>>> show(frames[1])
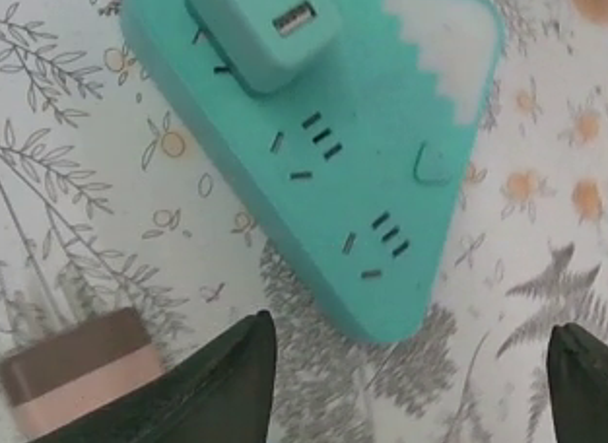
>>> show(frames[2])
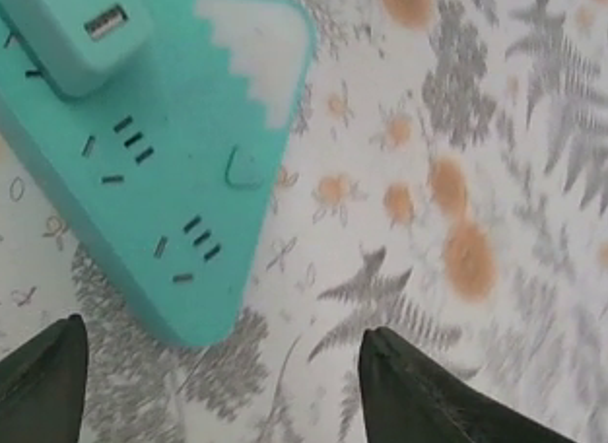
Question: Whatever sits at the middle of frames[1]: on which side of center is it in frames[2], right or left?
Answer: Left.

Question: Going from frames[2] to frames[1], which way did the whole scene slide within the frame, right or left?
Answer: Right.

